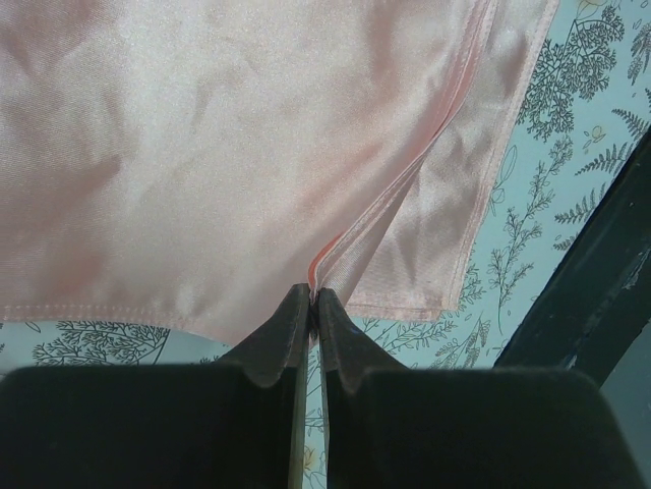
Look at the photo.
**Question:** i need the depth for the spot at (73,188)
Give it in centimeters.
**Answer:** roughly 15.5 centimeters

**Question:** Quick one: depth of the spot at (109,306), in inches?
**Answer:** roughly 6.8 inches

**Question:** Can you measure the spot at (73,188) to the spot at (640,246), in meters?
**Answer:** roughly 0.360 meters

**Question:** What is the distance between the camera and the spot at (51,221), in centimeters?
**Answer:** roughly 15.6 centimeters

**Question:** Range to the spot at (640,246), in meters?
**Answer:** roughly 0.290 meters

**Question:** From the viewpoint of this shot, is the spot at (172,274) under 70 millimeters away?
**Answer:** no

